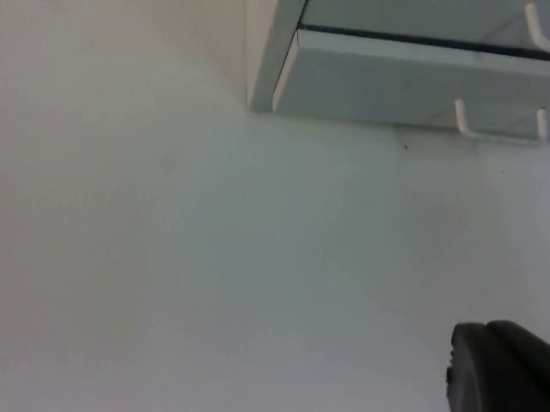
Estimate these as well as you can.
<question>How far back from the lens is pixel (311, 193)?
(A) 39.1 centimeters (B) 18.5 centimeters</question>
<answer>A</answer>
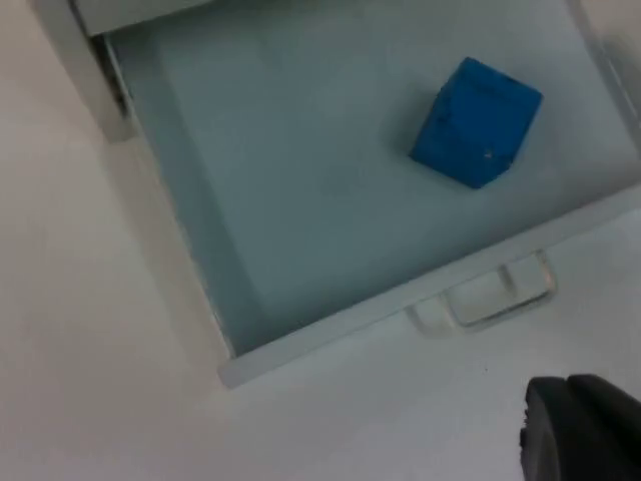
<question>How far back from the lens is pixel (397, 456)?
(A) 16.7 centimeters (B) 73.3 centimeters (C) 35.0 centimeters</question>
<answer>C</answer>
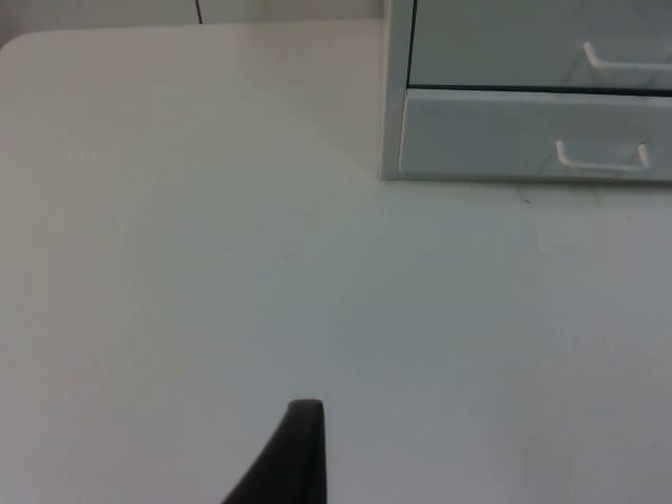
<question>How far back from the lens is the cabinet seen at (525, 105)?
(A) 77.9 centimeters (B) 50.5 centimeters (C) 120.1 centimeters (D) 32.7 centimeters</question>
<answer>B</answer>
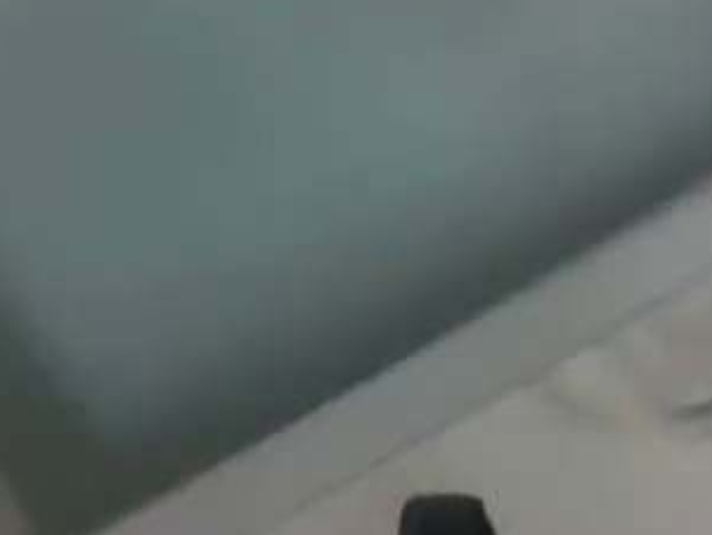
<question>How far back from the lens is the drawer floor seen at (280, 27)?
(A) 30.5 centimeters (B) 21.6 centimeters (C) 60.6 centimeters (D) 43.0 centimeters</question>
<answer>A</answer>
